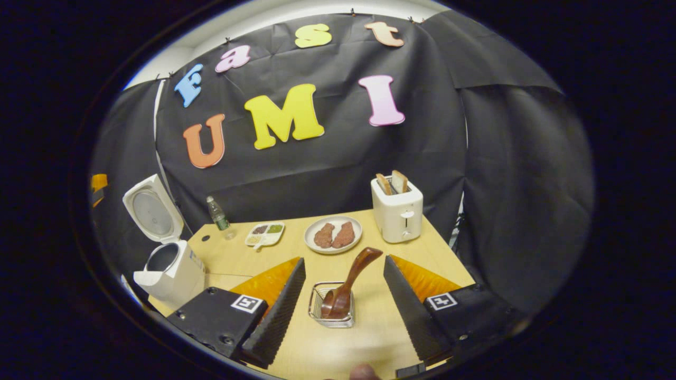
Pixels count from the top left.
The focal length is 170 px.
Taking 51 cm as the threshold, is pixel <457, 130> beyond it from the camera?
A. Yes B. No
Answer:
A
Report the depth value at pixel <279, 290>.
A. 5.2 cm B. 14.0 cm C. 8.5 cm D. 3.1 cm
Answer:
C
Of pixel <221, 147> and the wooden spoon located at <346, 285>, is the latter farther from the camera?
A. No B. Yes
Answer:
A
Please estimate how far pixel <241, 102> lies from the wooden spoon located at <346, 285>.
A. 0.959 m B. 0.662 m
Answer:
A
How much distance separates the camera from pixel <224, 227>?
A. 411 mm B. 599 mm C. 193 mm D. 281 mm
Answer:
B
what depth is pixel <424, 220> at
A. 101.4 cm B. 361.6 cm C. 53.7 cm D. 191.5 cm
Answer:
C
